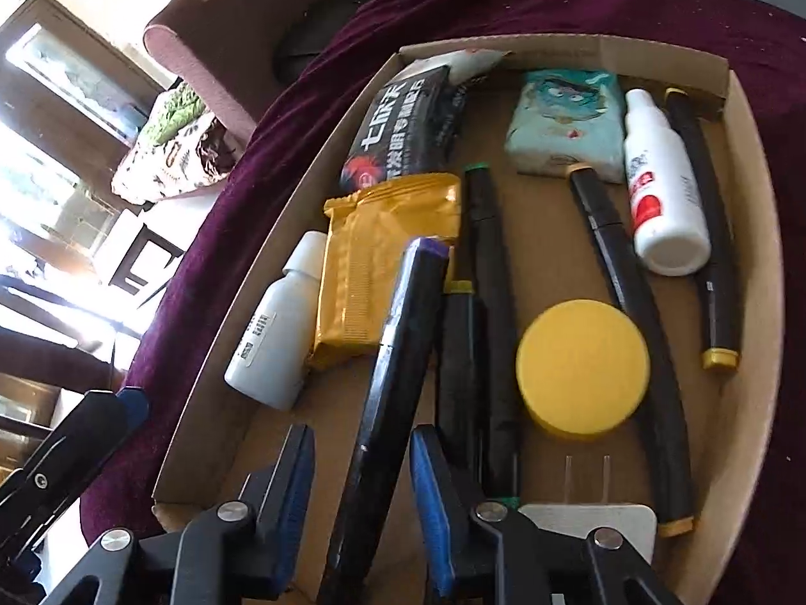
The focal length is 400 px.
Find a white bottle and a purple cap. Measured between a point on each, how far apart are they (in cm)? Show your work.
White bottle: at (277, 329), depth ~ 14.8 cm
Purple cap: at (393, 393), depth ~ 10.6 cm
Offset in the image plane ~ 4.4 cm
Depth offset = 14.8 - 10.6 = 4.2 cm
Total distance = sqrt(offset in the image plane**2 + depth offset**2) = sqrt(4.4**2 + 4.2**2) = 6.1 cm
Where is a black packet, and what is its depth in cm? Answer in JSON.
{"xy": [405, 130], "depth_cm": 14.8}
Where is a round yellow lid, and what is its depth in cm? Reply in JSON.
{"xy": [583, 367], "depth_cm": 9.4}
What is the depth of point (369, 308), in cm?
13.4
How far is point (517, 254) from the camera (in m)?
0.141
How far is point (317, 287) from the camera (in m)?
0.153
